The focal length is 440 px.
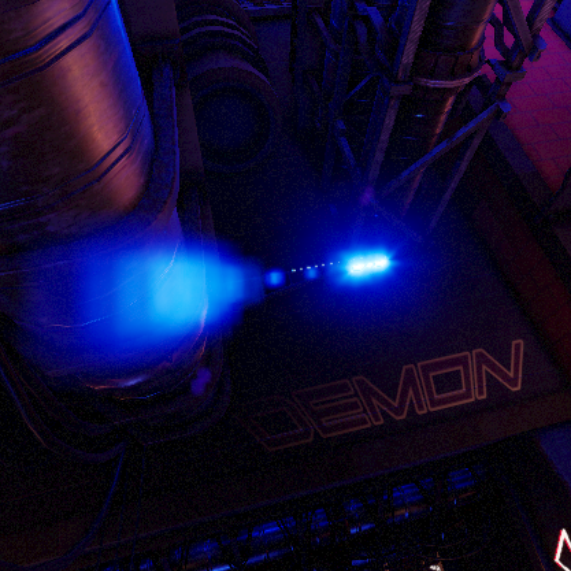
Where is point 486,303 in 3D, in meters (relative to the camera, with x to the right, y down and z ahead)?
(4.59, 0.39, 9.86)

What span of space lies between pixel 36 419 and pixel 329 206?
865 cm

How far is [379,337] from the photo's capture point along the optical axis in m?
9.35

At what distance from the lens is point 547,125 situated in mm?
9890

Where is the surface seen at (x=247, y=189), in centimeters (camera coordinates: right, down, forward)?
(-102, -260, 1177)

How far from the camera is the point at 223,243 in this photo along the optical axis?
1073cm

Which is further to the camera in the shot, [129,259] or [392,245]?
[392,245]

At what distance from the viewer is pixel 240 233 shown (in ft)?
35.8

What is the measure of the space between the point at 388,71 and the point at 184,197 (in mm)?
4245

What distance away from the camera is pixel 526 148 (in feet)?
31.1

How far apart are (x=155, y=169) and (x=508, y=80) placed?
6.33m

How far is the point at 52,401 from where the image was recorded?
15.9 ft

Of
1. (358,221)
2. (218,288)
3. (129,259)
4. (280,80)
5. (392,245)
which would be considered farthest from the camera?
(280,80)

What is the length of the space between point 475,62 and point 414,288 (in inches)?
193

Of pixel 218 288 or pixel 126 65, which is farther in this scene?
pixel 218 288

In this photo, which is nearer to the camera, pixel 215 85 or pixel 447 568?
pixel 215 85

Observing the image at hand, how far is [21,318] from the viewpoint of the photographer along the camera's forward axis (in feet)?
11.5

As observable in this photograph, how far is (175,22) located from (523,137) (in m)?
8.92

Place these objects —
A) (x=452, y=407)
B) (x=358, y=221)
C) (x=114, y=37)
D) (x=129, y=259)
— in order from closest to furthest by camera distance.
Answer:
(x=114, y=37) < (x=129, y=259) < (x=452, y=407) < (x=358, y=221)

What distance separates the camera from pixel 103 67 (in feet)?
7.35

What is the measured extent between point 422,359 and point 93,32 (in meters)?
8.40

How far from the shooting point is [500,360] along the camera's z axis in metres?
9.08

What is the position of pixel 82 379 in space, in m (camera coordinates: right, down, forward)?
(-2.13, 0.99, 4.70)
